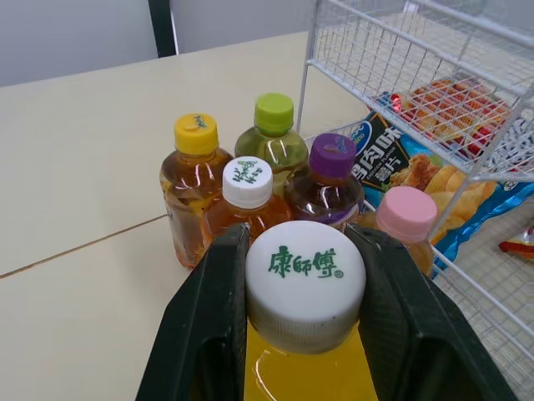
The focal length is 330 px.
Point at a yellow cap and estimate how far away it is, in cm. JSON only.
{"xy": [195, 129], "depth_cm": 21.9}
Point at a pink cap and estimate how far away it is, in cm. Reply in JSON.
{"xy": [406, 212], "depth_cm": 16.9}
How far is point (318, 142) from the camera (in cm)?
21.4
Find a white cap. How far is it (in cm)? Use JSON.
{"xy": [304, 273], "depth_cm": 7.9}
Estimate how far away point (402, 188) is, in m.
0.184
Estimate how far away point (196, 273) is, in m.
0.070
